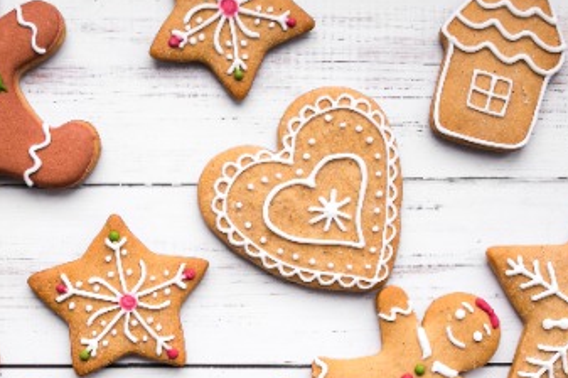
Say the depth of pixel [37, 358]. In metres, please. about 0.521m
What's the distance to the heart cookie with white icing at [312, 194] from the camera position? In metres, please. about 0.518m
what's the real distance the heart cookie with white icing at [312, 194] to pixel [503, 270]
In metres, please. about 0.082m
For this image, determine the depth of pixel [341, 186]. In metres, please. about 0.519m
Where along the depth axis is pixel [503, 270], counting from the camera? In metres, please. about 0.520m
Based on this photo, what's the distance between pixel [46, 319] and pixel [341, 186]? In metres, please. about 0.129m
